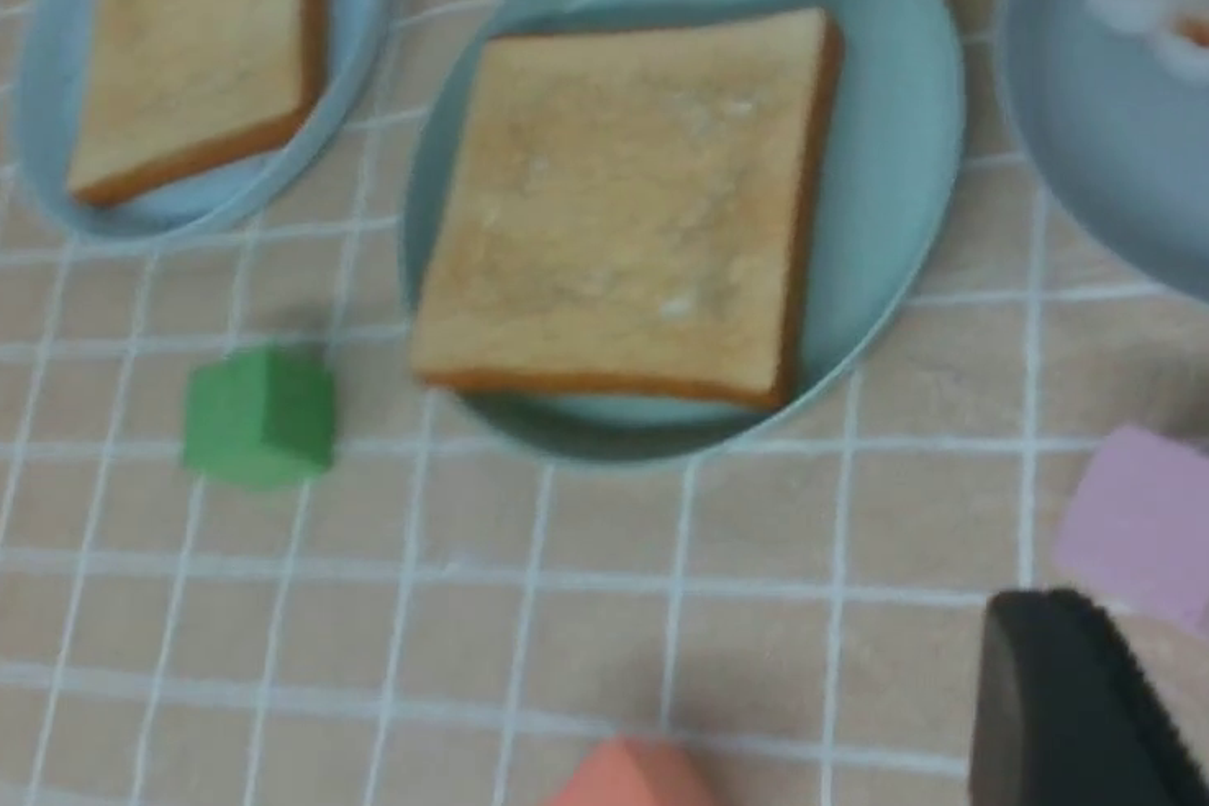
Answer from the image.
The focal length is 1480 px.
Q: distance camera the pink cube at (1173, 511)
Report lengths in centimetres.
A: Around 32.4 centimetres.
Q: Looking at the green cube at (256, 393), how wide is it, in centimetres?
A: Close to 4.7 centimetres.
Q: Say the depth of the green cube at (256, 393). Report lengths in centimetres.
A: Around 47.3 centimetres.
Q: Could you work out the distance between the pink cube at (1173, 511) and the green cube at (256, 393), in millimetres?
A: Just about 279 millimetres.
